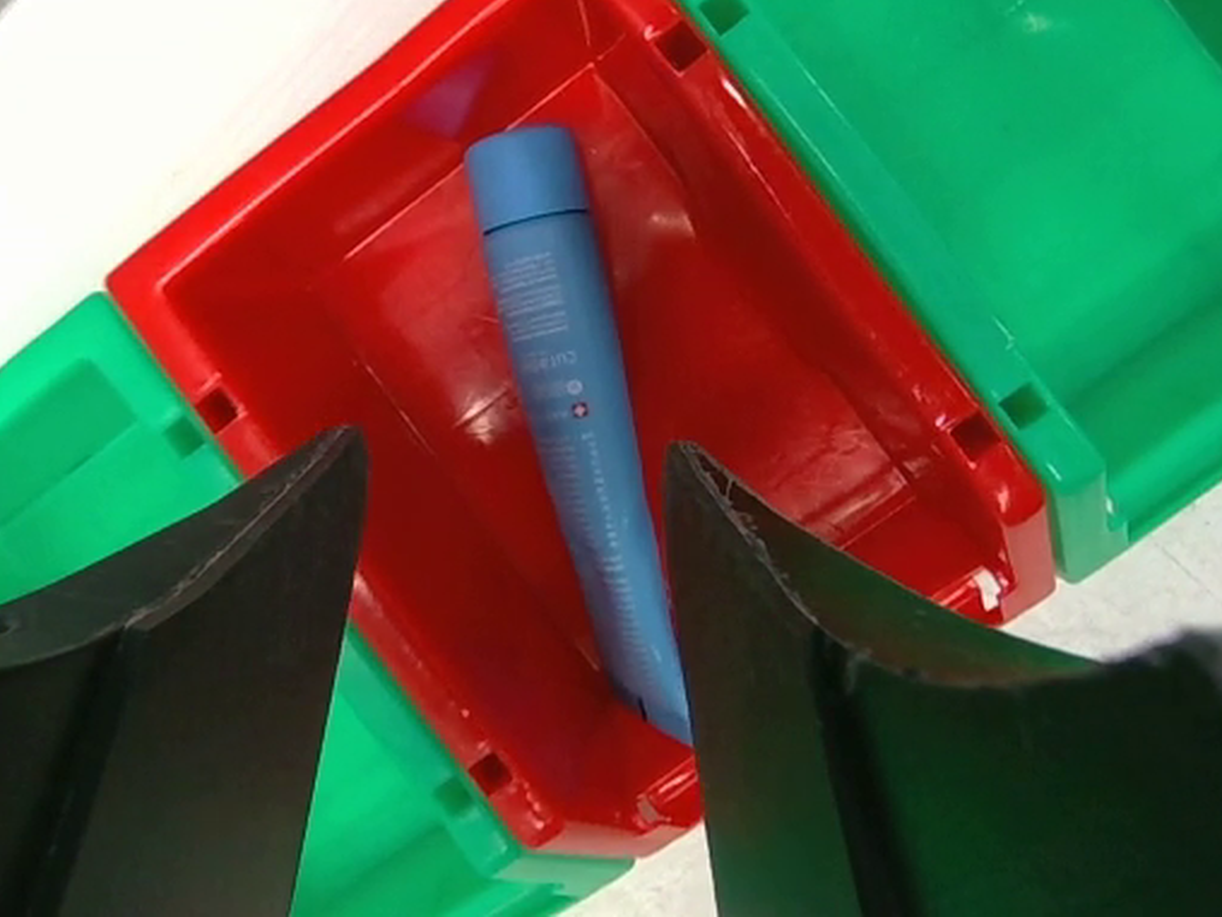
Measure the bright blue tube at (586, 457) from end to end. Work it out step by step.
Real span ≈ 14.3 cm
Edges: (515, 130), (643, 713)
Span in pixels = √((643 - 515)² + (713 - 130)²) = 597 px
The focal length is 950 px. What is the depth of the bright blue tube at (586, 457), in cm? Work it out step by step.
Distance from the camera = focal length · real span / span in pixels = 950 · 14.3 / 597 = 22.8 cm
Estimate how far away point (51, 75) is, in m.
0.269
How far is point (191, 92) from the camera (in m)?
0.264
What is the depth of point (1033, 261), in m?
0.238
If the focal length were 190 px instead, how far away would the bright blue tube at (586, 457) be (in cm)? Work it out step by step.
Distance from the camera = focal length · real span / span in pixels = 190 · 14.3 / 597 = 4.6 cm
